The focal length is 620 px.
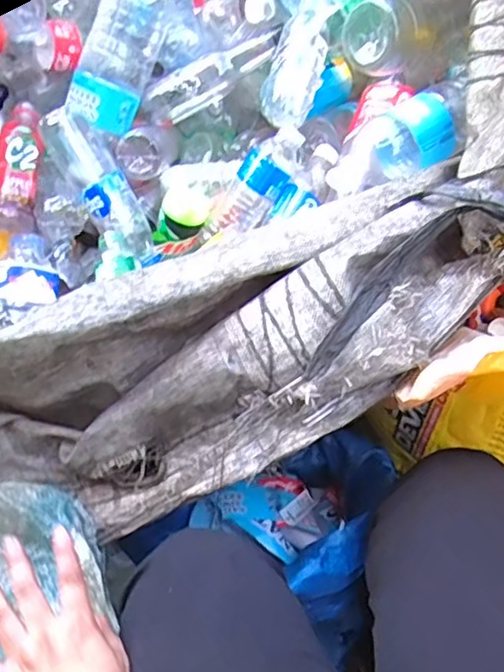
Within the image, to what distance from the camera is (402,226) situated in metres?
0.551

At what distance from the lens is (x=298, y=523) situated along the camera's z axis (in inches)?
29.04

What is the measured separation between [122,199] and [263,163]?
181 millimetres

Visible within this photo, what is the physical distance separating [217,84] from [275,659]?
0.689 metres

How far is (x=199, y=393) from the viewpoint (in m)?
0.563

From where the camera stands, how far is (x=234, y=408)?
22.78 inches

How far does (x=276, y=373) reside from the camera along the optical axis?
1.802 ft

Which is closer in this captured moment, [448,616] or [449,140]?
[448,616]

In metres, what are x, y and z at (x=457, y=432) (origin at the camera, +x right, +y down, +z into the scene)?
(0.233, 0.110, 0.698)

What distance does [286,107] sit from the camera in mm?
711

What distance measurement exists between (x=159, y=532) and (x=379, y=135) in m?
0.529

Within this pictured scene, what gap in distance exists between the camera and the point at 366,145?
0.700 metres

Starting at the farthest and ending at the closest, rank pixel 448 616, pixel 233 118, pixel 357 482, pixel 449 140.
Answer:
1. pixel 233 118
2. pixel 357 482
3. pixel 449 140
4. pixel 448 616

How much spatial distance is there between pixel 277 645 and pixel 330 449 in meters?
0.366

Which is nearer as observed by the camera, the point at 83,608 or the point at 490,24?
the point at 83,608

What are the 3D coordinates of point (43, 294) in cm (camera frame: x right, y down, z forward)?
(-24.4, -4.8, 72.8)

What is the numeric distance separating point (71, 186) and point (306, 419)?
444mm

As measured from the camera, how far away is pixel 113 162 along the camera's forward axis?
75.9 cm

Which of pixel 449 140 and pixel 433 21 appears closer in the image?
pixel 449 140

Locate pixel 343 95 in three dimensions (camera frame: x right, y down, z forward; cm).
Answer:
(12.2, -32.2, 83.4)

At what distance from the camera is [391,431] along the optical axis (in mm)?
755

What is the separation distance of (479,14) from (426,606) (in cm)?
54.5

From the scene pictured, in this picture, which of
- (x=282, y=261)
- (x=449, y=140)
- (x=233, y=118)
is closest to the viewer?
(x=282, y=261)
